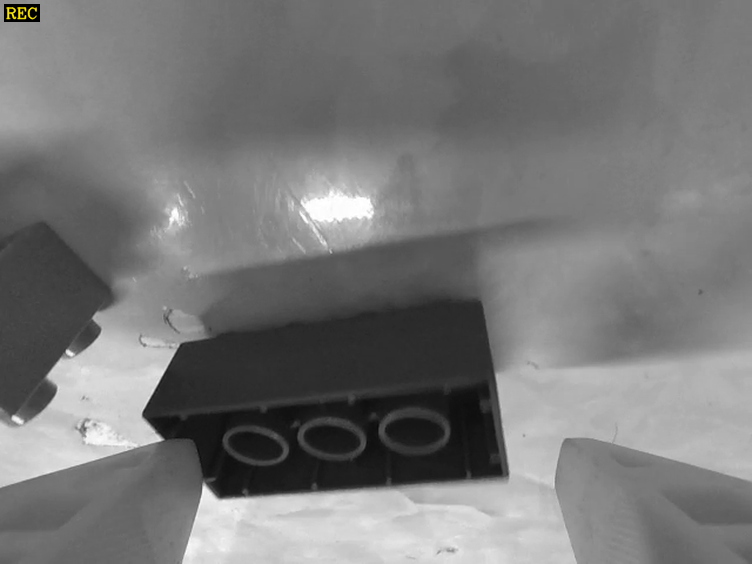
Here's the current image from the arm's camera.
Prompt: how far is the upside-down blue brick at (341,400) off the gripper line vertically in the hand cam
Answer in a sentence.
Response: Jog 16mm up.

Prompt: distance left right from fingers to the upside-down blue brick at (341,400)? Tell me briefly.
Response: Maybe 7mm left.

